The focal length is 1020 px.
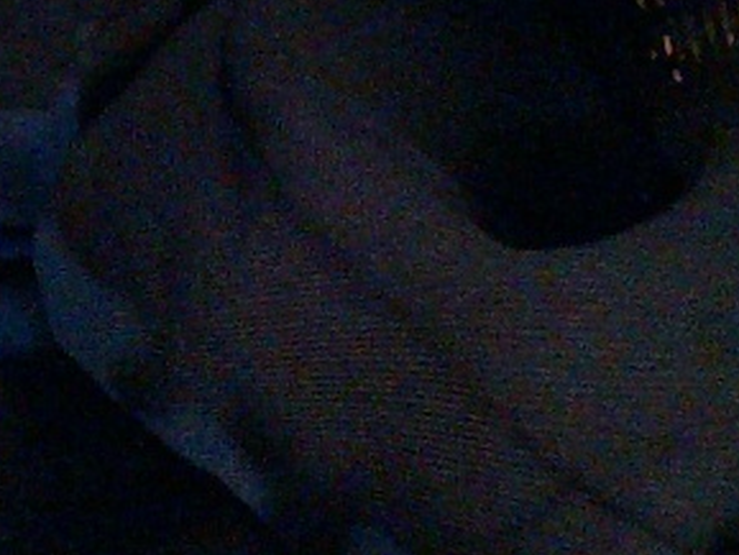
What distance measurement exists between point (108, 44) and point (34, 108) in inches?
1.18

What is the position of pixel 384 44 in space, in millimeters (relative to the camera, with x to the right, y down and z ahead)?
(3, -60, 265)

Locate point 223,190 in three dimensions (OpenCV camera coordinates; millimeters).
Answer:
(-27, -16, 183)

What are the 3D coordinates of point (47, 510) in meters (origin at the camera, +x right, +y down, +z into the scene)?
(-0.087, 0.063, 0.269)

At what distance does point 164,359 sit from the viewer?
18.1cm

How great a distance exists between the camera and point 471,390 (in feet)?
0.46

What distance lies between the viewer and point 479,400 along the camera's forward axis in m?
0.14

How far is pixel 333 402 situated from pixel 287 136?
0.05 metres

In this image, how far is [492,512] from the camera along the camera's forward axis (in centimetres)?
13.4

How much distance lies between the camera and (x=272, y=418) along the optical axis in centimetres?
16.1

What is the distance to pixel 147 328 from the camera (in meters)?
0.19

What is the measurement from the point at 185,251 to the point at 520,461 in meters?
0.08

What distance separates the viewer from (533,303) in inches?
5.47

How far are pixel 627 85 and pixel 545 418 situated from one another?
202 millimetres

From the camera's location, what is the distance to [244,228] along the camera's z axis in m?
0.17

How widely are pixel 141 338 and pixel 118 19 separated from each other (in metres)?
0.14

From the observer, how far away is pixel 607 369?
5.26 inches
